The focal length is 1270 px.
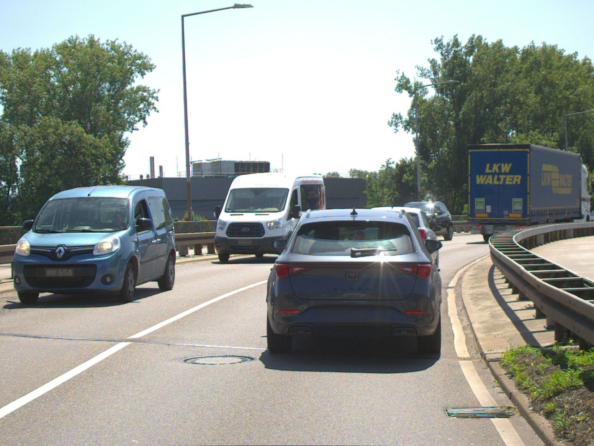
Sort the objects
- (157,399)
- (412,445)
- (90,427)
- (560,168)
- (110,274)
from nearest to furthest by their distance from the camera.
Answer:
(412,445), (90,427), (157,399), (110,274), (560,168)

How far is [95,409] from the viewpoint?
966 centimetres

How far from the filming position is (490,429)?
8.81 metres

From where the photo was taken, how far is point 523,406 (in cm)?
950

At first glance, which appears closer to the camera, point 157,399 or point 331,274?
point 157,399

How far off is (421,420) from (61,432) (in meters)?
2.53

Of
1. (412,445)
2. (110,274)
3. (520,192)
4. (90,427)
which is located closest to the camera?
(412,445)

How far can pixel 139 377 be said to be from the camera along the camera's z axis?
11427 millimetres

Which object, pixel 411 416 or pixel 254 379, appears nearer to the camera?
pixel 411 416

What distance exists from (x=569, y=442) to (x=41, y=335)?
8.44 m

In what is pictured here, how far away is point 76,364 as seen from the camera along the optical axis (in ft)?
39.8

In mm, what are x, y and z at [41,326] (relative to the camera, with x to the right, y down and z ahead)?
(-3165, 1273, 15724)

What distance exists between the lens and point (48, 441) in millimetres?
8386

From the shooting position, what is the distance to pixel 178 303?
19.2 meters

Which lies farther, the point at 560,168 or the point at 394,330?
the point at 560,168

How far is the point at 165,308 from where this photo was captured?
18.4 metres

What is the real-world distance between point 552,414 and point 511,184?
43769 mm

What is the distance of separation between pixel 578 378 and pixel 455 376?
8.18 ft

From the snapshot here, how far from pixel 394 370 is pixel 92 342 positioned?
3.97 metres

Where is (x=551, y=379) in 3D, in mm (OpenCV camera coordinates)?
(1984, 1209, 9935)

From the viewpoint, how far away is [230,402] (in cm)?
992

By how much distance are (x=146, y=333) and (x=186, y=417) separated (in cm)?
577

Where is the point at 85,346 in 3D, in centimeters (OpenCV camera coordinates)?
(-228, 132, 1363)
